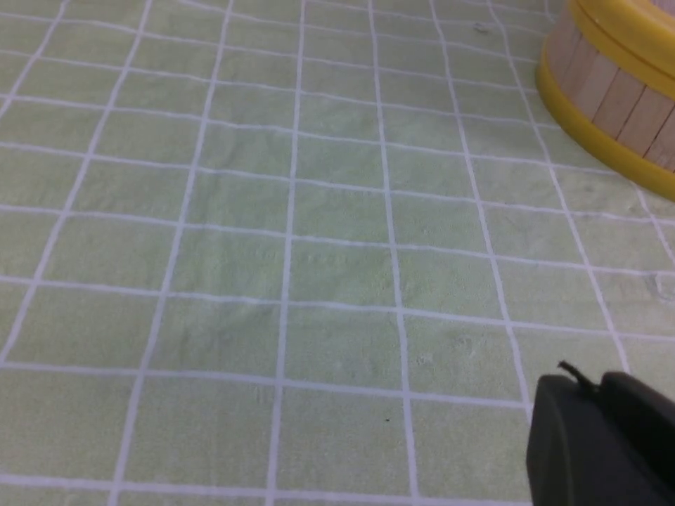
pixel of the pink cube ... Not in the image.
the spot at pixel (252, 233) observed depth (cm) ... 28.1
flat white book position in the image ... Not found.
